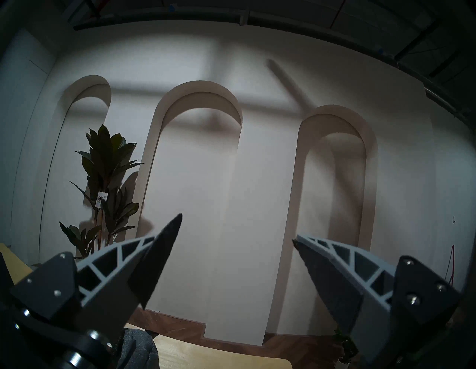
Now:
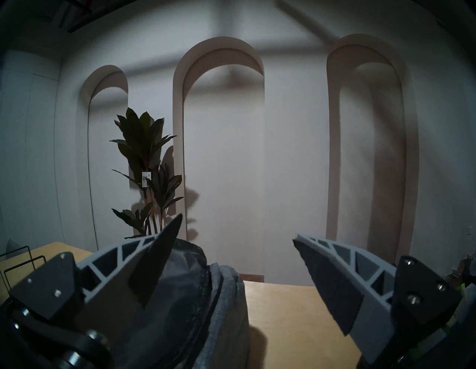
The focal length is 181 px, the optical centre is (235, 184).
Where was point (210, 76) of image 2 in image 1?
[191, 115]
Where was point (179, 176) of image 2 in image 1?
[136, 204]
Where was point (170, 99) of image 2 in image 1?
[148, 127]
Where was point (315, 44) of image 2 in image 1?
[293, 108]
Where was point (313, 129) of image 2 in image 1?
[276, 185]
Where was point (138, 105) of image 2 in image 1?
[115, 124]
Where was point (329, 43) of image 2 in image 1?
[306, 110]
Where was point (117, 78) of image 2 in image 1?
[103, 90]
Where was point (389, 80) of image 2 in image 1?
[355, 151]
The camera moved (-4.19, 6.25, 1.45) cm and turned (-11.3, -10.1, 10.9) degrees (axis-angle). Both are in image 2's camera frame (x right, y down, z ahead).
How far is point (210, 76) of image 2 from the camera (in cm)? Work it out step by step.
Same point in image 1: (191, 115)
Lens distortion: small
Without the rotation = (191, 115) rotated by (11.3, 10.1, -10.9) degrees = (205, 81)
Disparity in x = 205 - 210 = -5 px, too small to triangulate
Estimated depth ≈ 164.3 cm
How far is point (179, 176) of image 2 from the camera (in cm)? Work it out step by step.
Same point in image 1: (136, 204)
Lens distortion: small
Without the rotation = (136, 204) rotated by (11.3, 10.1, -10.9) degrees = (177, 182)
Disparity in y = 182 - 176 = 6 px, too small to triangulate
Estimated depth ≈ 149.8 cm
